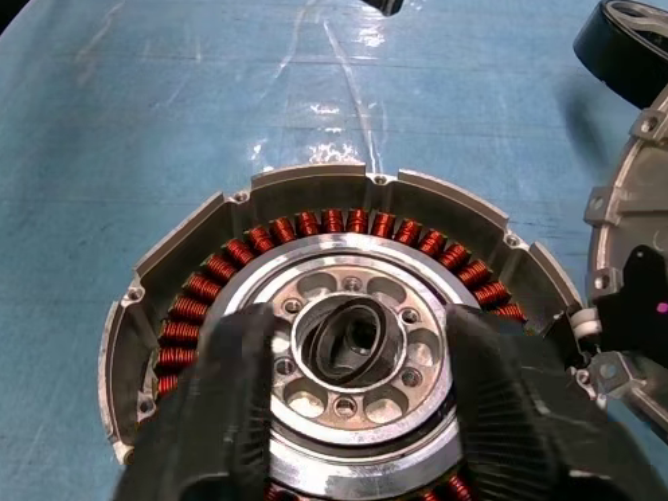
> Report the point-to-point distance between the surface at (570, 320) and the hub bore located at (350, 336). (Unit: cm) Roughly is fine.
It comes to 4 centimeters.
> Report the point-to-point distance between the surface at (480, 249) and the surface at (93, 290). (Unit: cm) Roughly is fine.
It comes to 10 centimeters.
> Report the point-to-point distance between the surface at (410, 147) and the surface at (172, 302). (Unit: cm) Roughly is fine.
It comes to 11 centimeters.
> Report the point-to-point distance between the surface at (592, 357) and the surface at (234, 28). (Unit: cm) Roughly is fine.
It comes to 20 centimeters.
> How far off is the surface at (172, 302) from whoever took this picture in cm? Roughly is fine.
The camera is 12 centimeters from the surface at (172, 302).
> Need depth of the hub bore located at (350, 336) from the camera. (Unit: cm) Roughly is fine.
Maybe 11 centimeters.
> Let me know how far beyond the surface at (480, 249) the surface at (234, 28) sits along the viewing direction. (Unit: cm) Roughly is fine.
That's about 10 centimeters.
